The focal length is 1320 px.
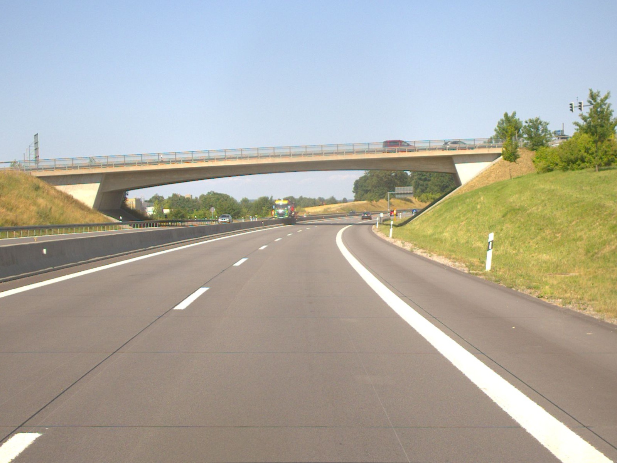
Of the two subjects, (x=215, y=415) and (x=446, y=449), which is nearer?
(x=446, y=449)

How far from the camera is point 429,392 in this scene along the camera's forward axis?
36.7 ft

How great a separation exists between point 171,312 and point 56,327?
297 centimetres

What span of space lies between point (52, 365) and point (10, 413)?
307cm

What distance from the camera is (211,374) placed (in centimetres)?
1244

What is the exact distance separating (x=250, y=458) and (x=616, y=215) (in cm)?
4394

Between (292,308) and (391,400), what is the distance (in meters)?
10.0

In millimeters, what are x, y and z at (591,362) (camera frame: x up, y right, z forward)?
(-1324, 2876, 13437)

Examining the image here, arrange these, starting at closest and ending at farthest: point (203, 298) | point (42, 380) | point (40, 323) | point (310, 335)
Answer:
point (42, 380)
point (310, 335)
point (40, 323)
point (203, 298)

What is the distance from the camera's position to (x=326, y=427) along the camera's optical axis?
9.39 m

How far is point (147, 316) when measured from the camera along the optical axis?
18799mm

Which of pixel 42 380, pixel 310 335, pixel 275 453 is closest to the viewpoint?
pixel 275 453

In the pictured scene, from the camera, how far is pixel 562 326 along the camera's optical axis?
17.7m

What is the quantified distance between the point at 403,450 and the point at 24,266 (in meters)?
23.3

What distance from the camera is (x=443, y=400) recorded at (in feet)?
35.2

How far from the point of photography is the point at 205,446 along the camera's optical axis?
867 cm

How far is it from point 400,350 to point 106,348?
3231mm

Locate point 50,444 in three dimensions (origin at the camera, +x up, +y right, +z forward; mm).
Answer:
(-1372, -1677, 8583)

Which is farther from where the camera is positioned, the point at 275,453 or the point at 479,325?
the point at 479,325

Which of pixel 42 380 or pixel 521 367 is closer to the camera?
pixel 42 380

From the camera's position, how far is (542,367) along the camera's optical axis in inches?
511

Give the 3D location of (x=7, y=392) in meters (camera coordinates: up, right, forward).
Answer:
(-1.35, -2.56, 11.21)

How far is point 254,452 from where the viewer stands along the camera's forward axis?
835 centimetres
